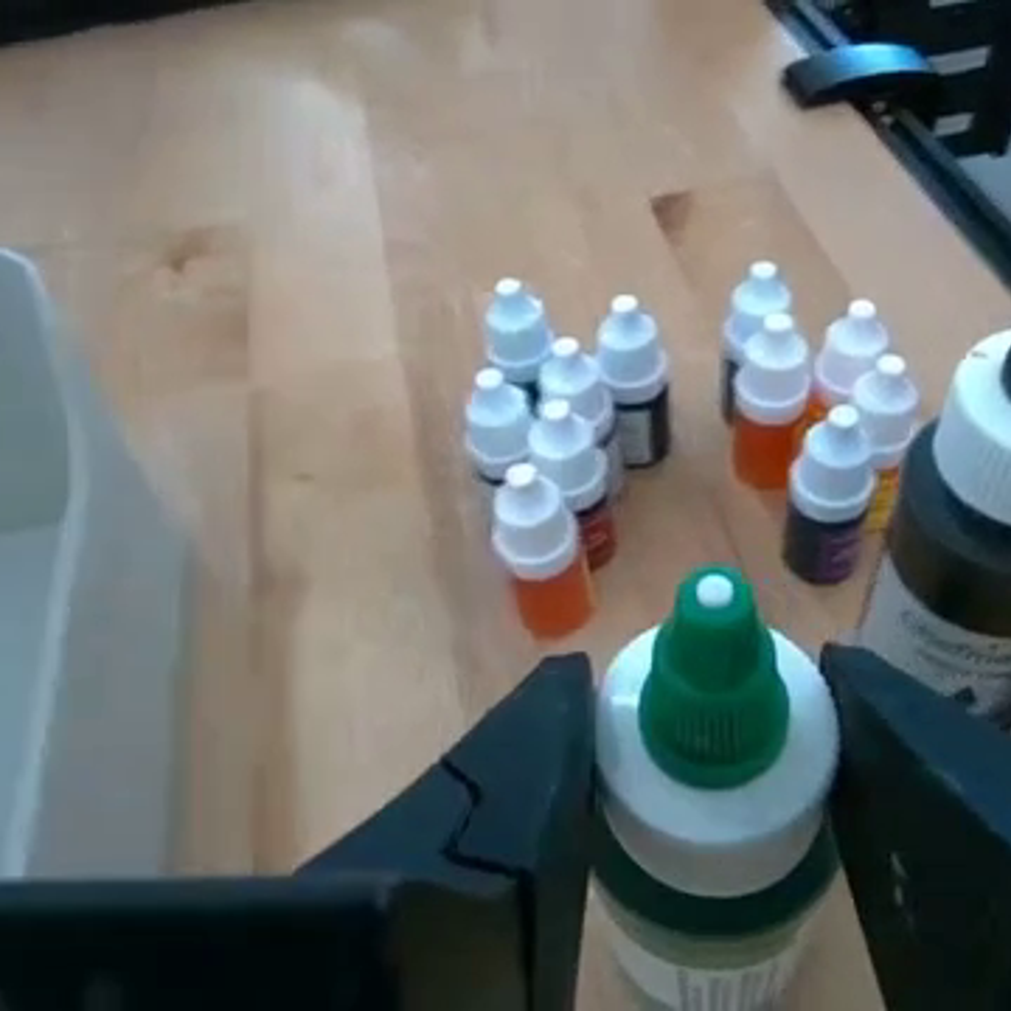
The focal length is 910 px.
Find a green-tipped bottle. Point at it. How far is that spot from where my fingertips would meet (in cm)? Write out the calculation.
Where the fingertips would meet: pixel (698, 674), depth ≈ 11.0 cm
Green-tipped bottle: pixel (714, 725), depth ≈ 8.3 cm
Forward = object depth - fingertip depth = 8.3 - 11.0 = -2.7 cm
Right of the fingertips ≈ -0.1 cm
Down from the fingertips ≈ 0.0 cm
Total distance = sqrt(forward^2 + right^2 + down^2) = sqrt((-2.7)^2 + (-0.1)^2 + 0.0^2) = 2.7 cm
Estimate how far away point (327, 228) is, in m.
0.333
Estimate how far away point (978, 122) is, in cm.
61.8
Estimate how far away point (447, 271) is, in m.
0.309
